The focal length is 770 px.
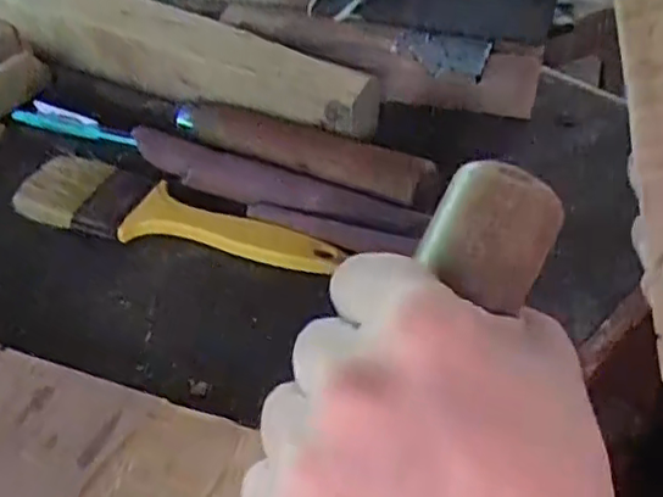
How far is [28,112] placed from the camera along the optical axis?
445 millimetres

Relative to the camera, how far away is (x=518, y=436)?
0.562ft

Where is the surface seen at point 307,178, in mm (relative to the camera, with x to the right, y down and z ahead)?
(-12, -35, 385)

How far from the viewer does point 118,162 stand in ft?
1.357

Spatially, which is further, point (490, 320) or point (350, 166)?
point (350, 166)

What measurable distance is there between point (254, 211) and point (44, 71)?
168 mm

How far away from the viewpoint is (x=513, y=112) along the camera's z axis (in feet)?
1.524

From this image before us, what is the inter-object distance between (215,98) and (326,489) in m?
0.302

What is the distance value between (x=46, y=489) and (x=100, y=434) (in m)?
0.025

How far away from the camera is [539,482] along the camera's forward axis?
173mm

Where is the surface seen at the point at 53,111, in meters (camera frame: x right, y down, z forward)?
(-0.161, -0.079, 0.448)

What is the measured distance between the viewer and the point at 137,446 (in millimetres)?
280

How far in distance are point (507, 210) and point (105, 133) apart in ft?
0.969

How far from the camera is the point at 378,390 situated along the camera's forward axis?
0.164 metres

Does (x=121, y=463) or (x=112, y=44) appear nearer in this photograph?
(x=121, y=463)

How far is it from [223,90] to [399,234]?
0.133m

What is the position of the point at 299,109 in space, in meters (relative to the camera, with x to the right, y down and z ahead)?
(-0.017, -0.074, 0.406)

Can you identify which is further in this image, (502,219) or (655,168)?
(655,168)

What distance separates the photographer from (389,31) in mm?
427

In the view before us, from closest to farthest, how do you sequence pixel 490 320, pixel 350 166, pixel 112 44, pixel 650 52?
pixel 490 320
pixel 650 52
pixel 350 166
pixel 112 44

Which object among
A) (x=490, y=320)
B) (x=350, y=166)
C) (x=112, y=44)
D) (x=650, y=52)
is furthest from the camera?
(x=112, y=44)

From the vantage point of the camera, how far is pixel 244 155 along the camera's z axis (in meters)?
0.401
